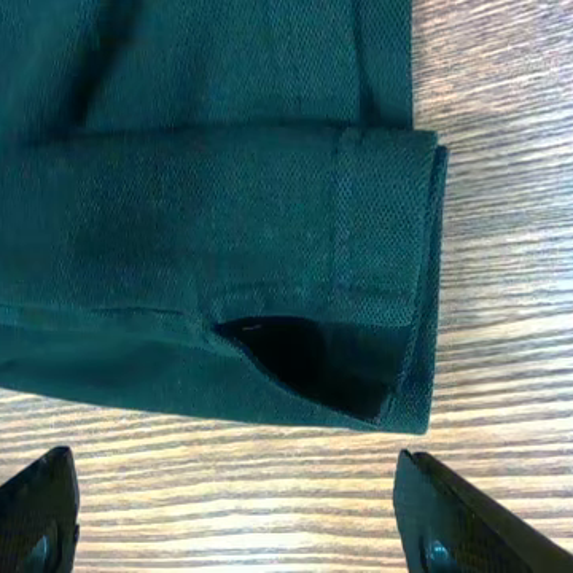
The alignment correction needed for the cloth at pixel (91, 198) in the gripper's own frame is 1.6 in to the left and 1.4 in up.
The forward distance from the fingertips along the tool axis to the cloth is 2.4 in.
